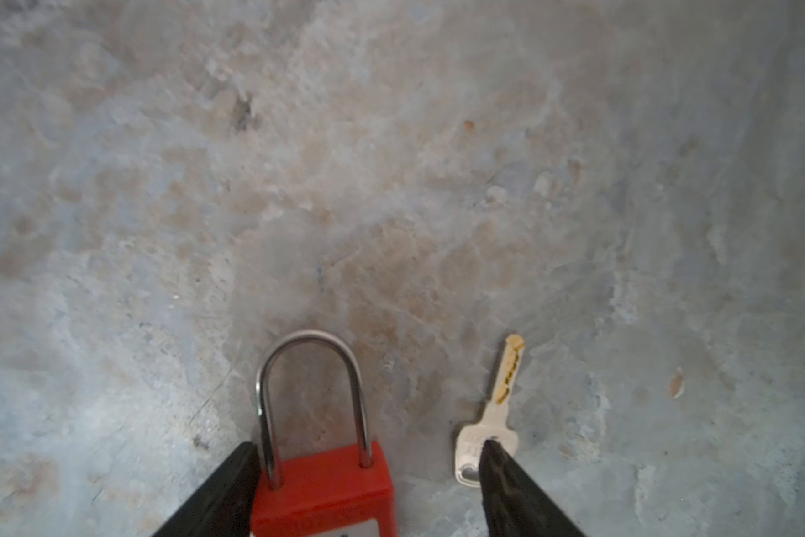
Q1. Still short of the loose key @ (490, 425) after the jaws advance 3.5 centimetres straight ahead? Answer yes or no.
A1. No.

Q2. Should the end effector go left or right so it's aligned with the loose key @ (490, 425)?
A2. Right.

